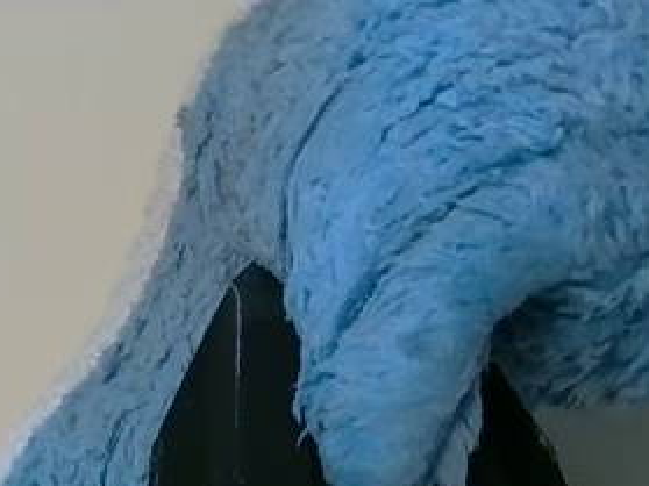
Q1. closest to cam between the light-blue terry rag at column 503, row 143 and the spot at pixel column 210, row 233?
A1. The light-blue terry rag at column 503, row 143

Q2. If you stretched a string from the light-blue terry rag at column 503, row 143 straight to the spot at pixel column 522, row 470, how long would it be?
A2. About 1.2 inches

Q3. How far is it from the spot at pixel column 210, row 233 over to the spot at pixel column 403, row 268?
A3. About 1.4 inches

